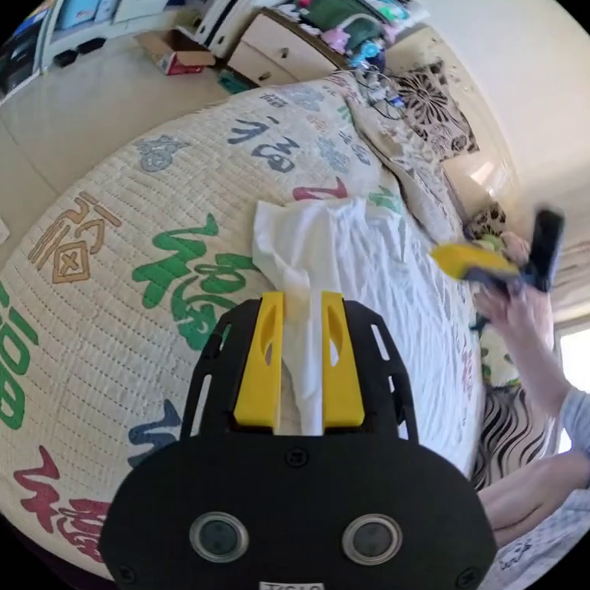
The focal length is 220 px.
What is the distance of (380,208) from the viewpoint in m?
0.448

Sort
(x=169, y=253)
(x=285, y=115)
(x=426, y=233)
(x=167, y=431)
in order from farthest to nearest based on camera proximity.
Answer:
(x=426, y=233) > (x=285, y=115) > (x=169, y=253) > (x=167, y=431)

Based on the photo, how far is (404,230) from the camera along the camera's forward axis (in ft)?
1.564

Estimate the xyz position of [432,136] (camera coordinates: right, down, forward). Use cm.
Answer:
(85.2, -98.7, 94.8)

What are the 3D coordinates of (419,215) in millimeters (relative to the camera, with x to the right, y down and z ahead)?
(394, -251, 588)

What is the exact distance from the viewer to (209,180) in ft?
0.751

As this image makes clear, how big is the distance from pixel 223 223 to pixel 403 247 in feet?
1.421

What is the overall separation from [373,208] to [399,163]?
0.305 metres

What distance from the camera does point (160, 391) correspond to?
0.509 feet

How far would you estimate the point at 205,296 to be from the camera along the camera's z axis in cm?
19.9

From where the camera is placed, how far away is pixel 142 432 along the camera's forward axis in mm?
134

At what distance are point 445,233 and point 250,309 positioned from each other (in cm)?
79.4

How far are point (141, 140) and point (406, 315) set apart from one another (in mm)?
545

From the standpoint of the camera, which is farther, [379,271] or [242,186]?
[379,271]

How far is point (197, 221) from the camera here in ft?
0.689

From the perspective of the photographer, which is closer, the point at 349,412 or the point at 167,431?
the point at 349,412

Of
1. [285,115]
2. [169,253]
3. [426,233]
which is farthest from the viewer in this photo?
[426,233]

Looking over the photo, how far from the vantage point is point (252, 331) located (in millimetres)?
93

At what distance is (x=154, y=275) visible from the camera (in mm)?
175

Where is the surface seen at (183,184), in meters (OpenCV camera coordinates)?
(-0.129, -0.125, 0.209)

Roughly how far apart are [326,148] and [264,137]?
0.165 metres

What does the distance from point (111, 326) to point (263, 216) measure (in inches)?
8.20
